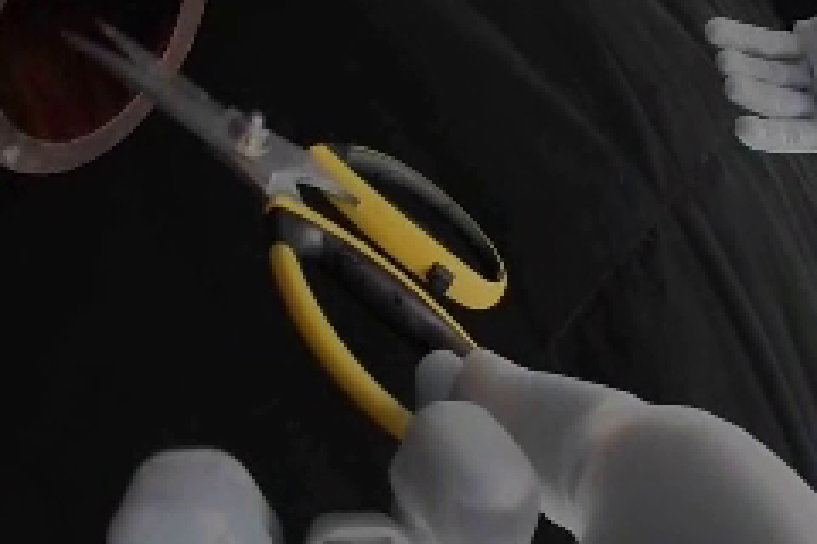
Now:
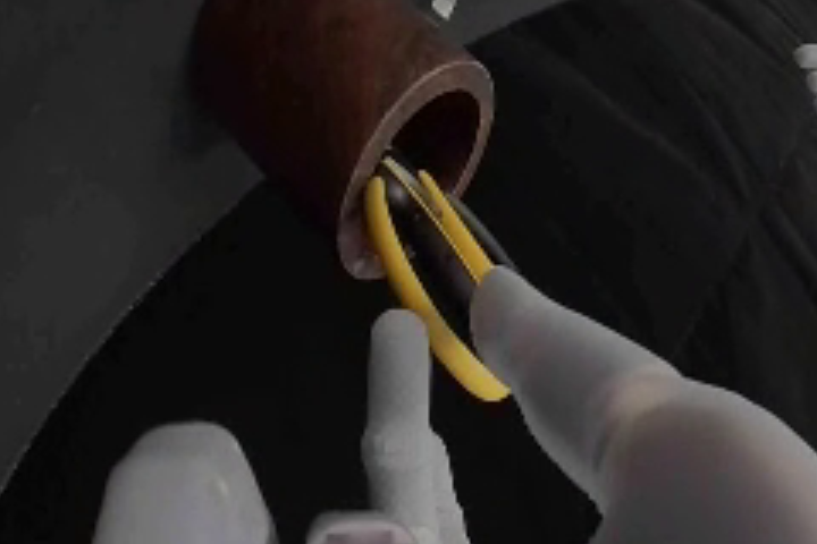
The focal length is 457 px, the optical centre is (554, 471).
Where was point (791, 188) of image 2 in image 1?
[710, 186]
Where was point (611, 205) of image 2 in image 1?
[504, 167]
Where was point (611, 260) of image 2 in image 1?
[495, 225]
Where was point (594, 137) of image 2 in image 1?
[497, 93]
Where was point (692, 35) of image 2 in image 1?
[627, 14]
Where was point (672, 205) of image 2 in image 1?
[574, 179]
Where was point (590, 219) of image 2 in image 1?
[478, 178]
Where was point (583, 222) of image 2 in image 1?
[469, 180]
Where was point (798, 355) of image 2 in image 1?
[698, 357]
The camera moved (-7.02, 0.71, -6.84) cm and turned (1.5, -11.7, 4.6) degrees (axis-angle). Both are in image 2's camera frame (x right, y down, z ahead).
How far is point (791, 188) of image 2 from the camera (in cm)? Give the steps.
Same point in image 1: (710, 186)
Lens distortion: too large to triangulate
Depth ≈ 99.3 cm
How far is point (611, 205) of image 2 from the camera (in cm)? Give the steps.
Same point in image 1: (504, 167)
Lens distortion: too large to triangulate
Depth ≈ 73.7 cm
